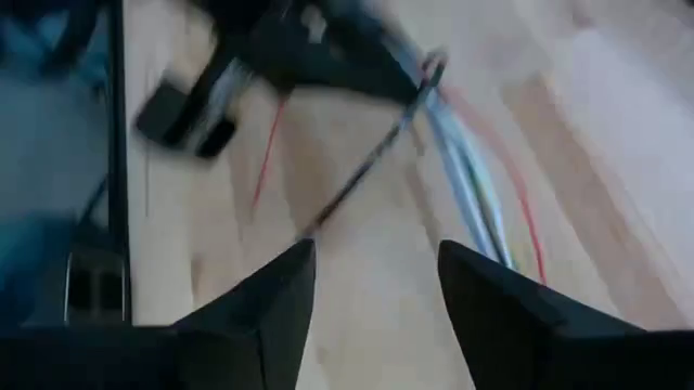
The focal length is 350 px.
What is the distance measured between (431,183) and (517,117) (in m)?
0.080

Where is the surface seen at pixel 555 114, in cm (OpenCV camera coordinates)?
(14.8, -5.8, 24.8)

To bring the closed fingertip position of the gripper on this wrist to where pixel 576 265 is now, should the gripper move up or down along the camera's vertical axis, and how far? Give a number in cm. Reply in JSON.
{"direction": "down", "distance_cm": 2.4}

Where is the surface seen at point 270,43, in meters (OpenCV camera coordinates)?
(-0.033, -0.066, 0.151)

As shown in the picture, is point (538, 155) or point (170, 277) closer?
point (538, 155)

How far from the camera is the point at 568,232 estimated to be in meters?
0.220

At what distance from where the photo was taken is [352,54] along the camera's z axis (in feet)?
0.517

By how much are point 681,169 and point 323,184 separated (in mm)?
234

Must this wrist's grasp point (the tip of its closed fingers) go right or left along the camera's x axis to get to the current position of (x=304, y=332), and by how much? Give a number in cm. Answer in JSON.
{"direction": "left", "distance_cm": 2.2}

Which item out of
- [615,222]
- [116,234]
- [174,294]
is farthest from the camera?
[116,234]

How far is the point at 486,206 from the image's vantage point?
23.7cm

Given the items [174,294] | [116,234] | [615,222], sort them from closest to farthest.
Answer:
1. [615,222]
2. [174,294]
3. [116,234]

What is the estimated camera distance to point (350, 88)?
0.522ft

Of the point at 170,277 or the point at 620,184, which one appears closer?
the point at 620,184

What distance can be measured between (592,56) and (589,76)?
1.7 cm

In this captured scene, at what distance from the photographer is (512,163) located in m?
0.243

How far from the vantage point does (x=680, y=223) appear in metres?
0.208

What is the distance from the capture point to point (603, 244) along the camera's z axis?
213mm

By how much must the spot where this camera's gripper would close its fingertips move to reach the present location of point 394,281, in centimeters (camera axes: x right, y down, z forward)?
(2.0, 3.8, 12.4)

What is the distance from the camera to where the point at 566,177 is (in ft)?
0.760

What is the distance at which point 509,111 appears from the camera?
25.7 centimetres

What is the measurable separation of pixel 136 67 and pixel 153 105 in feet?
0.899

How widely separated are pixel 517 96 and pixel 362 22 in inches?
6.19

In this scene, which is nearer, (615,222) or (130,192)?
(615,222)

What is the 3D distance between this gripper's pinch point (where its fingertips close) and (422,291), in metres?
0.131

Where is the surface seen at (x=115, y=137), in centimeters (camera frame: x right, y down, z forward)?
(-22.5, -5.7, 33.7)

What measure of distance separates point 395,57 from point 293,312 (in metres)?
0.123
